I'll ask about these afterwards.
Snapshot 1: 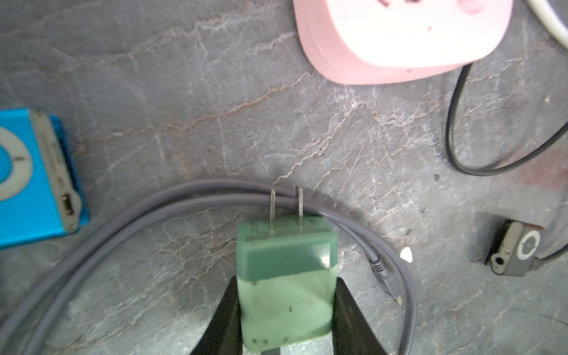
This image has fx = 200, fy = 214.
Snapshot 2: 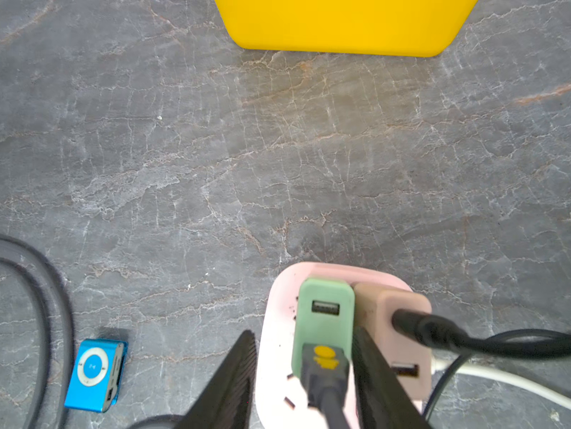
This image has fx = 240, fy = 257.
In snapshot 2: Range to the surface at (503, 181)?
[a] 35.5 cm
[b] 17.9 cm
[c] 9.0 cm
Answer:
[b]
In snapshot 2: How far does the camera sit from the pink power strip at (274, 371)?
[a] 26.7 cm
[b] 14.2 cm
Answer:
[b]
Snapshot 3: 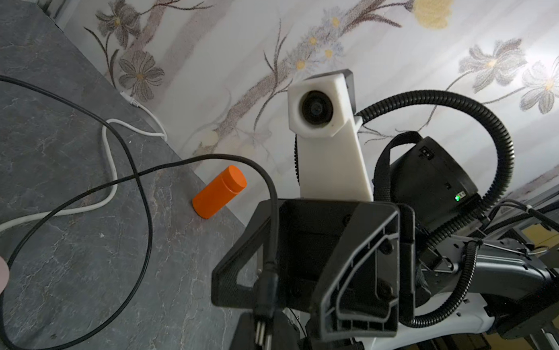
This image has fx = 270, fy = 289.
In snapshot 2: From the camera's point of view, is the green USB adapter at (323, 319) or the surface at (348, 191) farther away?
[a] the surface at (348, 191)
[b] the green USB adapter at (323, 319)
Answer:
[a]
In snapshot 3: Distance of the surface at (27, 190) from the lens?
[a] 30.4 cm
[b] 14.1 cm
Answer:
[a]
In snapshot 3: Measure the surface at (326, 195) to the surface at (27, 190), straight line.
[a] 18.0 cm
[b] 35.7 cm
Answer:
[b]
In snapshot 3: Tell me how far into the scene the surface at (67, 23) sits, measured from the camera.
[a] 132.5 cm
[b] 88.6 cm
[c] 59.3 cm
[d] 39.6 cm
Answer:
[c]
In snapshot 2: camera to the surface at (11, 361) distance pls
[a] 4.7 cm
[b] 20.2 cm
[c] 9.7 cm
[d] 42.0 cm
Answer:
[b]
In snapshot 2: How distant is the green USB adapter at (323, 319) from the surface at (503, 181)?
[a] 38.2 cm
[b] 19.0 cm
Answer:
[b]
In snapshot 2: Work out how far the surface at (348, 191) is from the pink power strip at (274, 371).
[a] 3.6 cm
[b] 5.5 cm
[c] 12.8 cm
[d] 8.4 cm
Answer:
[c]
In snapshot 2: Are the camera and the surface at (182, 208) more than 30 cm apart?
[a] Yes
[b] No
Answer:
[b]
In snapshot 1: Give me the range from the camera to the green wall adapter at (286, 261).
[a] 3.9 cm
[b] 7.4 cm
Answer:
[b]
